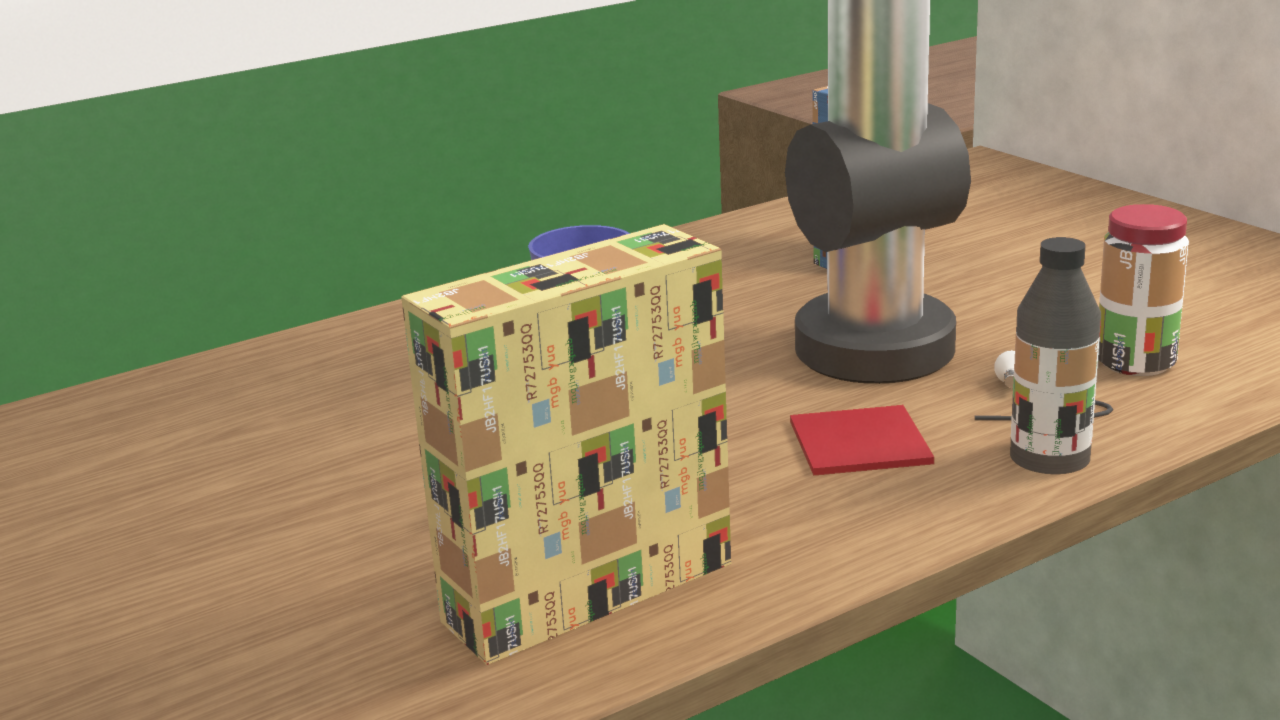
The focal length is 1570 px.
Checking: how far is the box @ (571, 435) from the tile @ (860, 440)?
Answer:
Around 0.32 m.
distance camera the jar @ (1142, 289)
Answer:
About 1.22 m from the camera.
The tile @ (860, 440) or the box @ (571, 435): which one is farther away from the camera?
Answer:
It would be the tile.
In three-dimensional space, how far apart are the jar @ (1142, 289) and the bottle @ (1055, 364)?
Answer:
About 0.18 m apart.
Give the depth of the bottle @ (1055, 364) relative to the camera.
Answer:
About 1.08 m.
